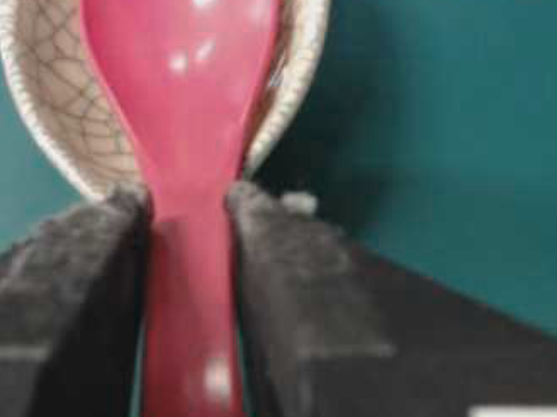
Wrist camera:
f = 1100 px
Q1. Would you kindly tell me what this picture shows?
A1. A dark gripper is holding a shiny pinkish-red spoon over a beige dish with a crackled pattern, on a teal surface.

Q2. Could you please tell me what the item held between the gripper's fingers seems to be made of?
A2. It seems to be made of smooth, glossy plastic.

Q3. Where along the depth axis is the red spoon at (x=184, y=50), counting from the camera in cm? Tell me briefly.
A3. Somewhere near 19.5 cm.

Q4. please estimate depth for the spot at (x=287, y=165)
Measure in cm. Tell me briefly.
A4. Looks like 21.4 cm.

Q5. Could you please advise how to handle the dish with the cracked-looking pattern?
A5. Please hold it gently by its rim and set it down softly, as it could chip if knocked.

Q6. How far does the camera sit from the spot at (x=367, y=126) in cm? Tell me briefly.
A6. About 21.8 cm.

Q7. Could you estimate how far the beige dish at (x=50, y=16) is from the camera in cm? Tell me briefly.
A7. About 20.9 cm from the camera.

